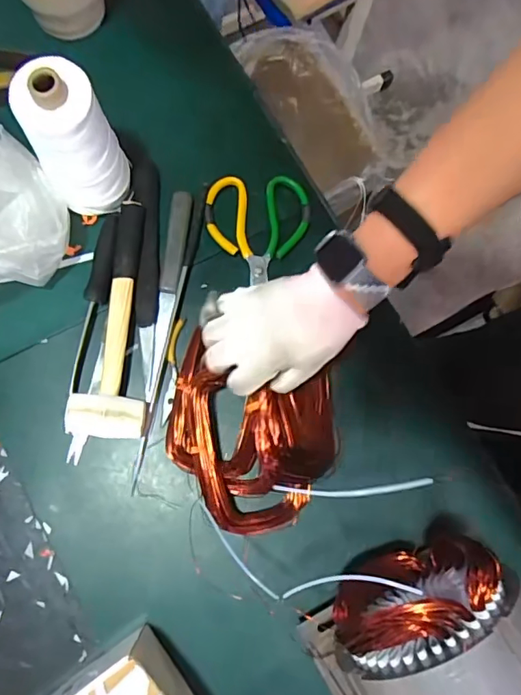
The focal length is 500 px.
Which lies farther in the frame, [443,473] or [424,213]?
[443,473]

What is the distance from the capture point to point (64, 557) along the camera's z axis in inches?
20.24

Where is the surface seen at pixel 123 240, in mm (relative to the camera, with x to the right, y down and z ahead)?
(-154, -118, 551)

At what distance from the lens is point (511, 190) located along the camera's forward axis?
0.377 metres

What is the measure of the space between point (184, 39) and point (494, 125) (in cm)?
47.0

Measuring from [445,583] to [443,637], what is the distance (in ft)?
0.299

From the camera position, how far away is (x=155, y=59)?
63.9 centimetres

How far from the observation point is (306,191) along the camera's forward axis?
60.4 cm

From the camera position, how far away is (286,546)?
52.5cm

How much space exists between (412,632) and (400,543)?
0.632 ft

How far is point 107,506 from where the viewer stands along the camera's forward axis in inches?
20.85

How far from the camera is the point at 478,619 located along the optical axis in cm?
34.9

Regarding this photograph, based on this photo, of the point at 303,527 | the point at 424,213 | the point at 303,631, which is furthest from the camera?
the point at 303,527

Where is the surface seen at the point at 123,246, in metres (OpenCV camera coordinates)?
(-0.154, -0.111, 0.549)

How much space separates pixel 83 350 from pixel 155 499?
18.5 centimetres

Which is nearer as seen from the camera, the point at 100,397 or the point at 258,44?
the point at 100,397

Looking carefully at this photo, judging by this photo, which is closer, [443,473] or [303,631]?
[303,631]

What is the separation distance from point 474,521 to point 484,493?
35mm

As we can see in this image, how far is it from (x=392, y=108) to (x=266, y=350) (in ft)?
4.634

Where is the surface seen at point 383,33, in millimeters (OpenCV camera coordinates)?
(363, -937, 1564)

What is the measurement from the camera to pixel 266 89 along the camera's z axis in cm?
113.8

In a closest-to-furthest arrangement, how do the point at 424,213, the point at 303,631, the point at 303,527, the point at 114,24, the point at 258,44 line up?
1. the point at 424,213
2. the point at 303,631
3. the point at 303,527
4. the point at 114,24
5. the point at 258,44

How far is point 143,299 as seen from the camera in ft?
1.856
